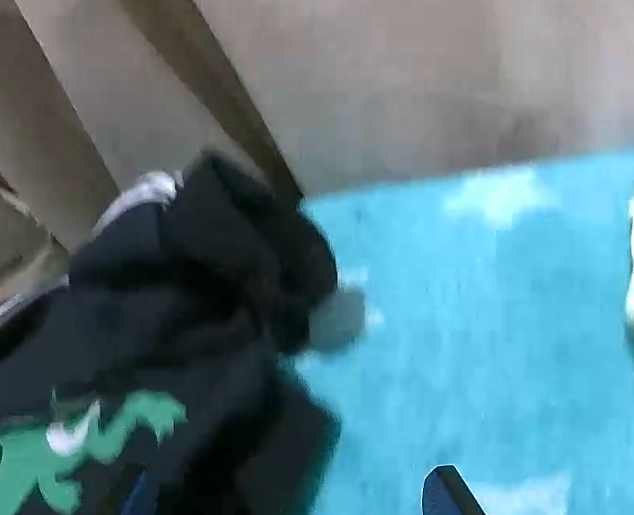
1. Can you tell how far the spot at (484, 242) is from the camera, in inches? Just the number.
8.5
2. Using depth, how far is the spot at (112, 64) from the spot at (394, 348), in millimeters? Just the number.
193
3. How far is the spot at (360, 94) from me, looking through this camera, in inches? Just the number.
9.6
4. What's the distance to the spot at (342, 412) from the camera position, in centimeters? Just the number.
17.0
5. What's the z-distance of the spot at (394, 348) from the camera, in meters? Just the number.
0.185
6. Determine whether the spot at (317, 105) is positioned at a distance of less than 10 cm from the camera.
no
